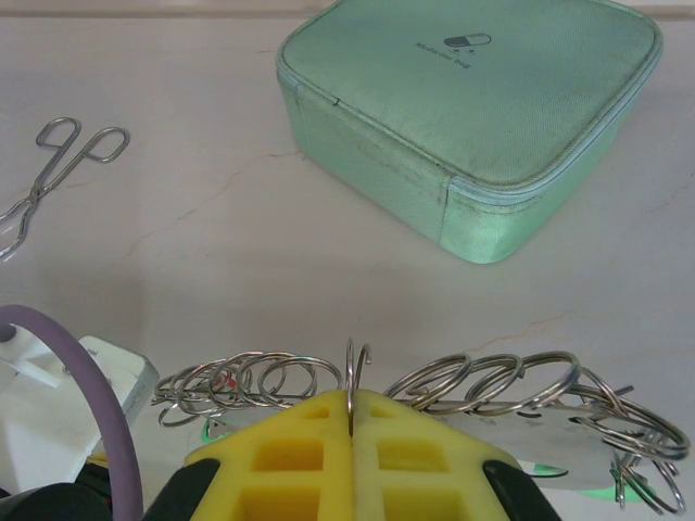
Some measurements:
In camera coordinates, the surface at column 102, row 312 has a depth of 35 cm.
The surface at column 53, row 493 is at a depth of 12 cm.
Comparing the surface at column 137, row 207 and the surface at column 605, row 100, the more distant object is the surface at column 137, row 207.
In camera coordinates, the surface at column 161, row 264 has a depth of 37 cm.
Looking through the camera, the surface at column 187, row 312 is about 35 cm away.
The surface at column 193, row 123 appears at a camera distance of 46 cm.
